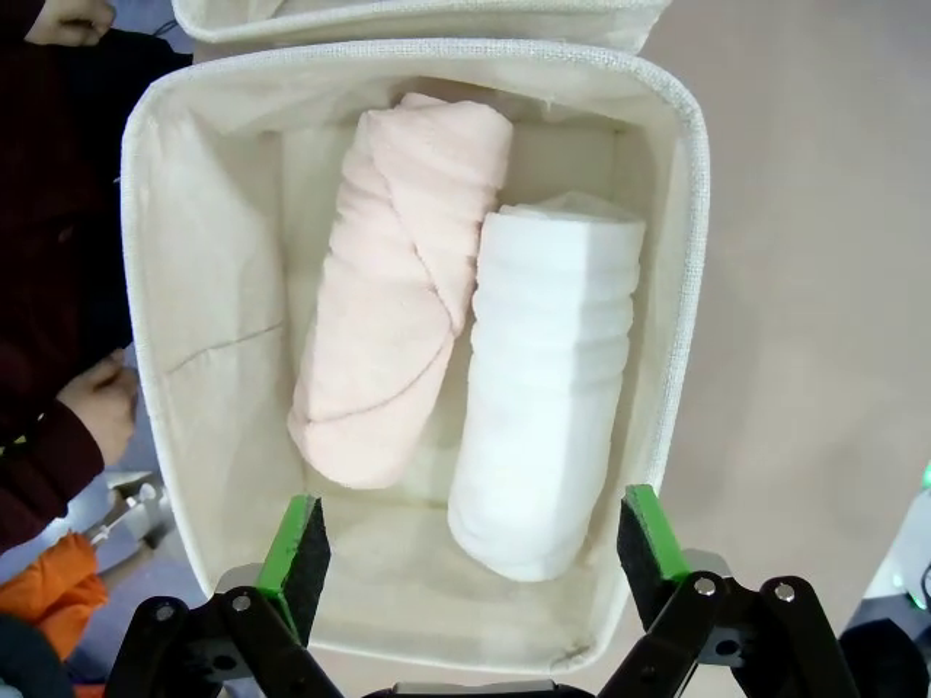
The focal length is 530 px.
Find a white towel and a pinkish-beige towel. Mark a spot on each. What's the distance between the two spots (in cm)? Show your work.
White towel: at (546, 378), depth ≈ 24.6 cm
Pinkish-beige towel: at (400, 278), depth ≈ 24.4 cm
Gap in the image plane ≈ 8.3 cm
Depth gap = 24.6 − 24.4 = 0.2 cm
Total distance = √(gap in the image plane² + depth gap²) = √(8.3² + 0.2²) = 8.3 cm
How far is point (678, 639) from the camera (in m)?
0.078
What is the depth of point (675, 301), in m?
0.170
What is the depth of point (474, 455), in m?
0.277
